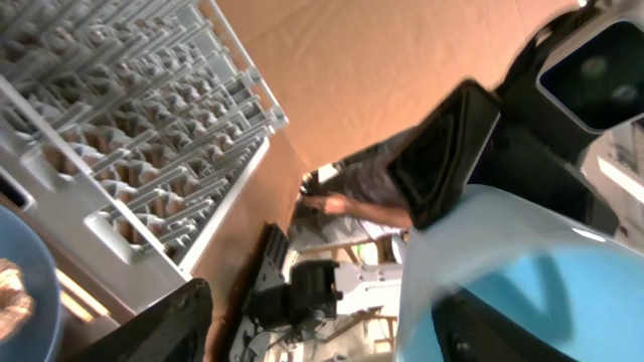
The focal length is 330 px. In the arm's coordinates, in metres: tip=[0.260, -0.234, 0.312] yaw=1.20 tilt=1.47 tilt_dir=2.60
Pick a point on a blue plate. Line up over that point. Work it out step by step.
Blue plate: at (30, 346)
Where the gripper would land: (321, 296)
Gap right in the image ≈ 0.030 m (as if seen from straight overhead; perspective puts the point's pixel left of the landing spot)
Gap up in the image ≈ 0.065 m (as if seen from straight overhead; perspective puts the point's pixel below the landing spot)
Image right, in the arm's axes = (cos(yaw), sin(yaw)) = (cos(1.20), sin(1.20)) = (0.362, 0.932)
Image up, in the arm's axes = (-sin(yaw), cos(yaw)) = (-0.932, 0.362)
Move = gap right × image right + gap up × image up = 0.030 × (0.362, 0.932) + 0.065 × (-0.932, 0.362) = (-0.050, 0.051) m
Target = tip + move = (0.260, -0.234) + (-0.050, 0.051) = (0.210, -0.183) m
Distance to move = √((-0.050)² + 0.051²) = 0.071 m
Lined up already (within 0.02 m)? 0.071 ≥ 0.02, so no
